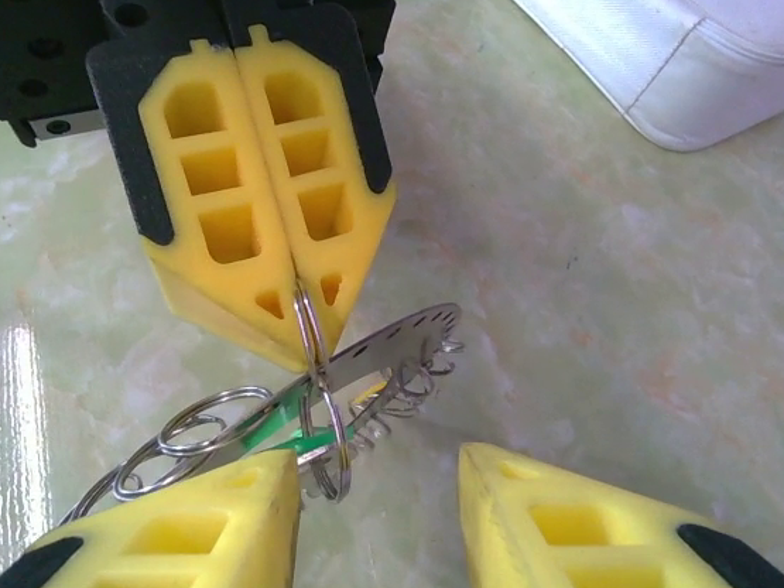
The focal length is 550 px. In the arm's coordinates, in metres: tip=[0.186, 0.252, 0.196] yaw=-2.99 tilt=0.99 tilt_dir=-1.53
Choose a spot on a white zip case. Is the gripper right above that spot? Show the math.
White zip case: pixel (675, 16)
Going straight down, the gripper lands at: (311, 545)
Gap right in the image ≈ 0.215 m
Gap up in the image ≈ 0.294 m
Image right, in the arm's axes = (cos(yaw), sin(yaw)) = (cos(-2.99), sin(-2.99)) = (-0.989, -0.151)
Image up, in the arm's axes = (-sin(yaw), cos(yaw)) = (0.151, -0.989)
Move = gap right × image right + gap up × image up = 0.215 × (-0.989, -0.151) + 0.294 × (0.151, -0.989) = (-0.168, -0.323) m
New position = tip + move = (0.186, 0.252) + (-0.168, -0.323) = (0.018, -0.071) m
Distance to move = √((-0.168)² + (-0.323)²) = 0.364 m
Lined up (within 0.02 m)? 0.364 ≥ 0.02, so no
